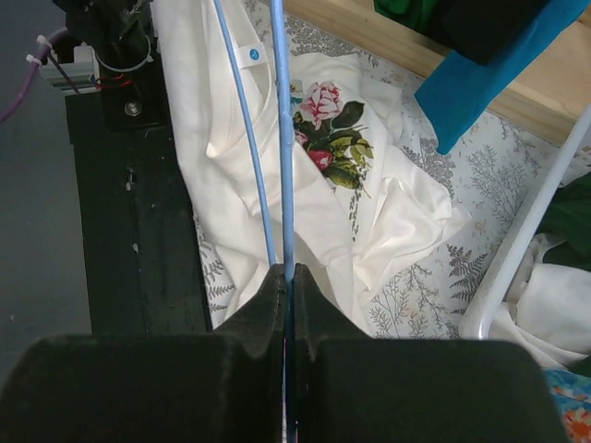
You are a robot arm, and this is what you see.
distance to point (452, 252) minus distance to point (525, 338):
9.1 cm
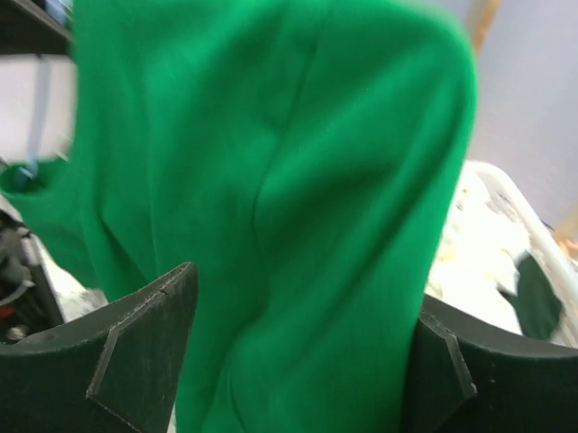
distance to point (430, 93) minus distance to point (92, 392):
2.9 cm
